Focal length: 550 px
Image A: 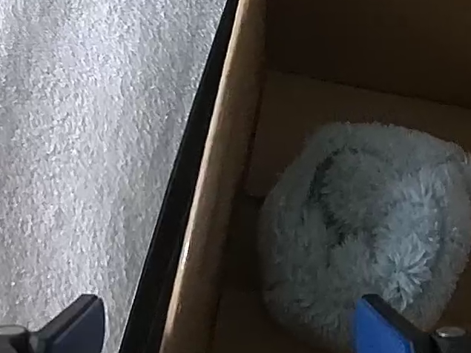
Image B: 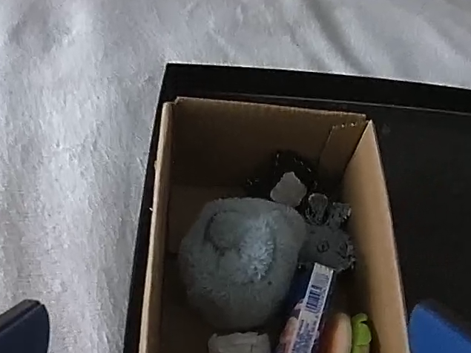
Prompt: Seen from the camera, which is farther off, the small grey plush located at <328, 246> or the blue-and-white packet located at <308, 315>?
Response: the small grey plush

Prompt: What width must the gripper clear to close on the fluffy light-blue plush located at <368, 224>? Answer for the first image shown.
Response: 7.4 cm

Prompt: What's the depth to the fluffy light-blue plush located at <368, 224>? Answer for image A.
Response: 17.5 cm

